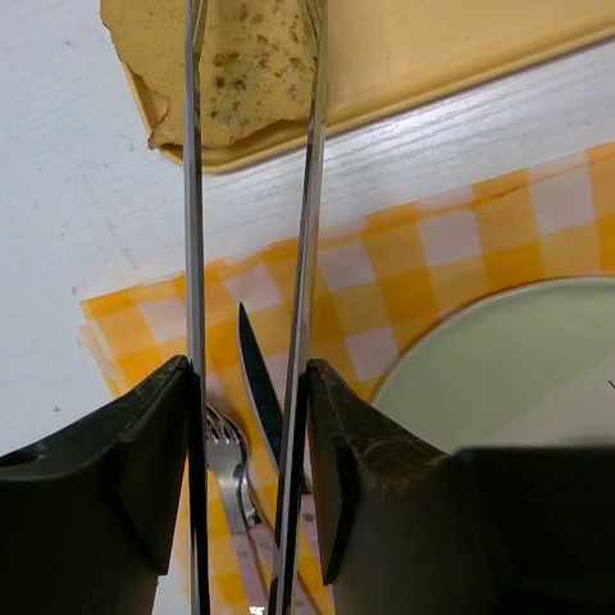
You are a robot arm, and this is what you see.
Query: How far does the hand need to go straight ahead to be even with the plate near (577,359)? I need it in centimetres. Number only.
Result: 5.5
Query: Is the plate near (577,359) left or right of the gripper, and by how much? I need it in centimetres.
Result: 15.5 to the right
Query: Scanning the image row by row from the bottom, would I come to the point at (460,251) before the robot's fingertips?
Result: no
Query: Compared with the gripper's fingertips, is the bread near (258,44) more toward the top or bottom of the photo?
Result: top
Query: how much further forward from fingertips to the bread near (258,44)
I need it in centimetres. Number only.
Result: 14.3
